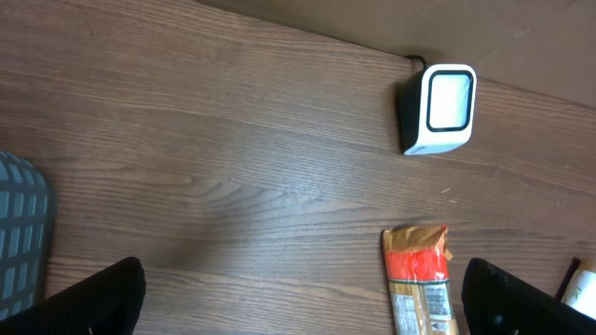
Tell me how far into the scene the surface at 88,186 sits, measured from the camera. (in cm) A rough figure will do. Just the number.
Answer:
39
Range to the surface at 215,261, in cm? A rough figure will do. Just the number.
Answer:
41
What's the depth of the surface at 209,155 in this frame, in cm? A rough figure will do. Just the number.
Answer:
42
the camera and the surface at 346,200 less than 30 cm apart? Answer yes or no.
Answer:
No.
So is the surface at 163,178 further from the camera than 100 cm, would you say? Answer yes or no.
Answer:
No.
